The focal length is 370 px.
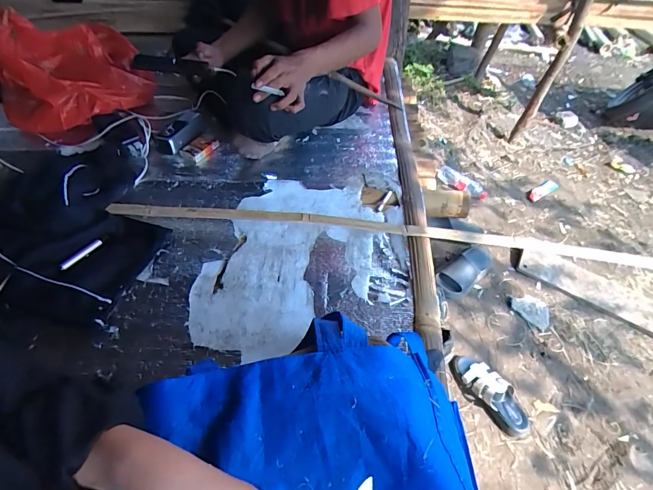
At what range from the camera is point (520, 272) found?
1.360 metres

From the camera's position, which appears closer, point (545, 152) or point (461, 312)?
point (461, 312)

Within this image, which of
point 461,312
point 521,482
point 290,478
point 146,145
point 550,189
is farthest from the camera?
point 550,189

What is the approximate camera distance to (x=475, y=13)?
1482mm

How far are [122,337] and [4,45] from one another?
0.946 meters

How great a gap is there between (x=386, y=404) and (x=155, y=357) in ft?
1.288

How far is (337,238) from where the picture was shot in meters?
0.722

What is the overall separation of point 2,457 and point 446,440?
34.1 cm

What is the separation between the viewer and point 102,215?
731mm

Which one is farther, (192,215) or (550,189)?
(550,189)

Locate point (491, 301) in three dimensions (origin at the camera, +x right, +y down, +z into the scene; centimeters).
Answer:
(56.7, 19.5, 126.2)

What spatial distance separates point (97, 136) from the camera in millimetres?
916

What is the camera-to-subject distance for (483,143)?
1751 millimetres

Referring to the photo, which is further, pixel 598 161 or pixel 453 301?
pixel 598 161

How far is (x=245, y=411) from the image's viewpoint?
0.358 m

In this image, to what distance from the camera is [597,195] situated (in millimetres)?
1718

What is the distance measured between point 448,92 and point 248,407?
6.175 ft

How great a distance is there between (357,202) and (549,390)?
0.877 m

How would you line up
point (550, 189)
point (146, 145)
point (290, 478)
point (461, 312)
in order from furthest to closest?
point (550, 189)
point (461, 312)
point (146, 145)
point (290, 478)

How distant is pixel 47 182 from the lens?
2.398 feet

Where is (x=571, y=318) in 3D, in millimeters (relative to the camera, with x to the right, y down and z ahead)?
(849, 253, 1270)

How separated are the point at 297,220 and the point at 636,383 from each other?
1234 mm

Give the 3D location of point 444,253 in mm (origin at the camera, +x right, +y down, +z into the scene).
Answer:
(436, 31, 1362)
